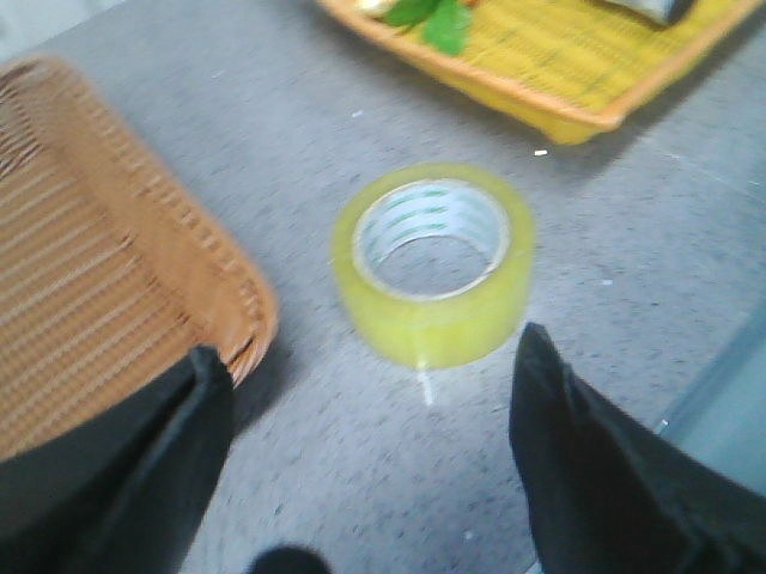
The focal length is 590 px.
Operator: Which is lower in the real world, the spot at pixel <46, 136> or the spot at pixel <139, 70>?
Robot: spot at pixel <139, 70>
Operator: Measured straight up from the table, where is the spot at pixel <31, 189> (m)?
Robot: 0.016
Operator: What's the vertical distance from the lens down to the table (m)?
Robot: 0.294
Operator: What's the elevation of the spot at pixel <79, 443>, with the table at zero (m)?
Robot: 0.227
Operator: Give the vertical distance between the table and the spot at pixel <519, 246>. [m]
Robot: 0.047
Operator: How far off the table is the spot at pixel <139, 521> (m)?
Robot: 0.219
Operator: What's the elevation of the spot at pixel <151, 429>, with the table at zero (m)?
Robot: 0.221
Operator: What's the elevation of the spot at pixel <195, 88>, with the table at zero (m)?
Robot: 0.000
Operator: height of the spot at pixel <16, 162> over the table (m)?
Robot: 0.019
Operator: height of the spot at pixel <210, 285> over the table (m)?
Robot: 0.047
